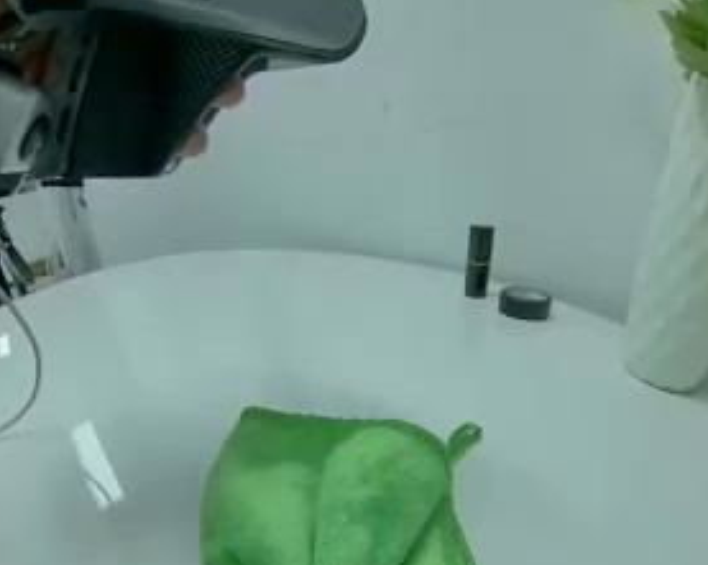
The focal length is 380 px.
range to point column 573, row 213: 40.3 centimetres
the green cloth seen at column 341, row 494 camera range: 10.8 centimetres
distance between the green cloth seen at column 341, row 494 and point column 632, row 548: 12.8 centimetres
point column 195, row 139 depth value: 15.5 centimetres
